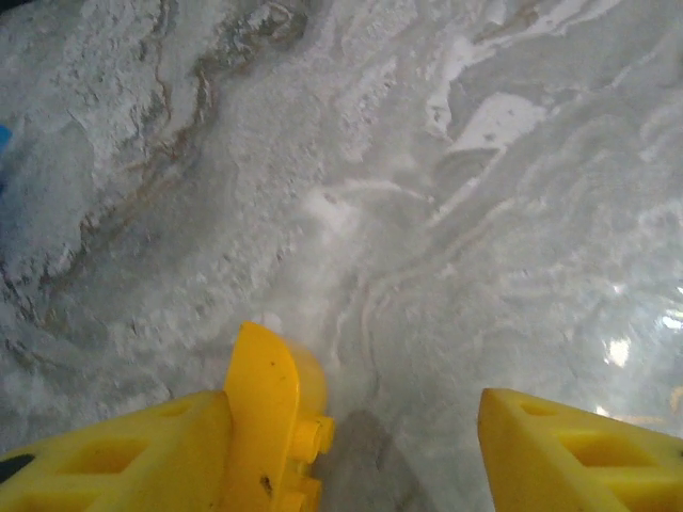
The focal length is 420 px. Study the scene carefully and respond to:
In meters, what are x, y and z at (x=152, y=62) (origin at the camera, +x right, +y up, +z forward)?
(-0.079, 0.078, 0.167)

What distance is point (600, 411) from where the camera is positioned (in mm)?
120

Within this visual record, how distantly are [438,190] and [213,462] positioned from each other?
105mm

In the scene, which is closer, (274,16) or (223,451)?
(223,451)

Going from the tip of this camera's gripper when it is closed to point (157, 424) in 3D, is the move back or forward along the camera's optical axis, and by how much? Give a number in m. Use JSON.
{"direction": "back", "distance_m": 0.019}

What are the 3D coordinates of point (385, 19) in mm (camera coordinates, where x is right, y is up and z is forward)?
(16, 95, 167)

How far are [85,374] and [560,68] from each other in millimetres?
197

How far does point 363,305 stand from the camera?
133 millimetres

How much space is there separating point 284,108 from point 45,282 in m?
0.104

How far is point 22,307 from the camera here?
5.51 inches

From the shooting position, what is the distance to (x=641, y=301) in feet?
0.421

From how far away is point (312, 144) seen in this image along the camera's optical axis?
0.497 ft

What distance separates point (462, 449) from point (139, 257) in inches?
4.73

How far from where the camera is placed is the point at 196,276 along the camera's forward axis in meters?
0.139

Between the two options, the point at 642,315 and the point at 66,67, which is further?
the point at 66,67

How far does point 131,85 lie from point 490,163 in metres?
0.141

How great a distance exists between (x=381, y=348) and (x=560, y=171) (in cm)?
8.6

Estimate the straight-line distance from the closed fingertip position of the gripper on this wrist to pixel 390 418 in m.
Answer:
0.035

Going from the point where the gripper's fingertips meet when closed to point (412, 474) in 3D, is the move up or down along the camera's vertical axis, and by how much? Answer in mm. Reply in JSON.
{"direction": "down", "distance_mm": 27}

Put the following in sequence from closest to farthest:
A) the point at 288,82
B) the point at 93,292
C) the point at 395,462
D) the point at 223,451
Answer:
1. the point at 223,451
2. the point at 395,462
3. the point at 93,292
4. the point at 288,82

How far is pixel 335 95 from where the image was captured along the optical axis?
0.516ft

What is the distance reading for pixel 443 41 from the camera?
0.531 ft

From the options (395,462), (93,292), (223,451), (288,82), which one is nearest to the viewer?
(223,451)

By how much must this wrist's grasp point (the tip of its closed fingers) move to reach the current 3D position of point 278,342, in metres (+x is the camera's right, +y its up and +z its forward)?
(-0.017, 0.015, 0.005)

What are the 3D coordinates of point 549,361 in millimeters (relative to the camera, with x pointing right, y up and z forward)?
(61, -31, 125)

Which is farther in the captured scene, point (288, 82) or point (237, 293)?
point (288, 82)

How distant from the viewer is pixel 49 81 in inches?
6.60
